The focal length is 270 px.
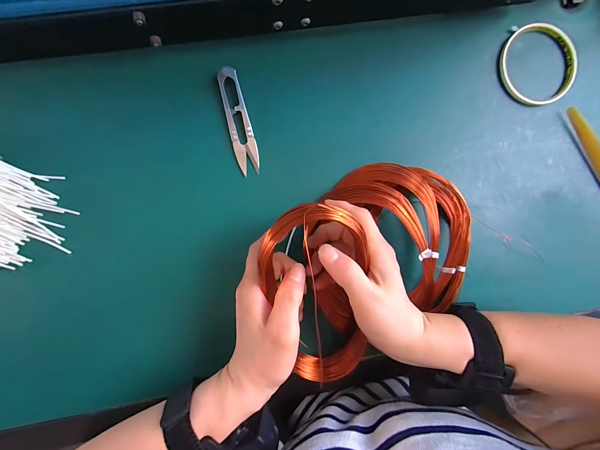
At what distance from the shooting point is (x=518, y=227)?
301 millimetres

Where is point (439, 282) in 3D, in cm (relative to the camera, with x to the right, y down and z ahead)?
(14.1, 5.8, 27.6)

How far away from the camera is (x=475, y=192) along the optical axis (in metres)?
0.303

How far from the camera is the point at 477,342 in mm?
210

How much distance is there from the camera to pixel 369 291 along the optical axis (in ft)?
0.631

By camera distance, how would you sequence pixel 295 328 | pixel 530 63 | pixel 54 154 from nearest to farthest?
pixel 295 328 < pixel 54 154 < pixel 530 63

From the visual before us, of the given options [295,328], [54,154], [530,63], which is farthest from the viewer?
[530,63]

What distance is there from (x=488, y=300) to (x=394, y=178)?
17.8cm

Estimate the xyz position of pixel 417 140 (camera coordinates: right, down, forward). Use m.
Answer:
(0.138, -0.099, 0.320)

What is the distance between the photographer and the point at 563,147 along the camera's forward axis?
0.998 ft

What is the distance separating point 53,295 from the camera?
274 millimetres

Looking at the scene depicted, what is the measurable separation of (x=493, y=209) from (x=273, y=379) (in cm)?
28.4

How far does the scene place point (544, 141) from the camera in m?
0.303

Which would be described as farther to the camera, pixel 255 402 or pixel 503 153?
pixel 503 153

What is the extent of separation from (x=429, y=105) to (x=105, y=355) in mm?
449

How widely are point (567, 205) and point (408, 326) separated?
9.99 inches

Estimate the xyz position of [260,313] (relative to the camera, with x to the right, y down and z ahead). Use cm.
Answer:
(-2.9, 6.6, 20.4)

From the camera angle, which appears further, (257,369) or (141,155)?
(141,155)

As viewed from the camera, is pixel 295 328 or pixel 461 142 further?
pixel 461 142

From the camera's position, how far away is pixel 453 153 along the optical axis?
1.015 feet

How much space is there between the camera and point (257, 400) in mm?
205

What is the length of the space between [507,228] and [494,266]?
44mm

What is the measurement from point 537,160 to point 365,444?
0.337 metres
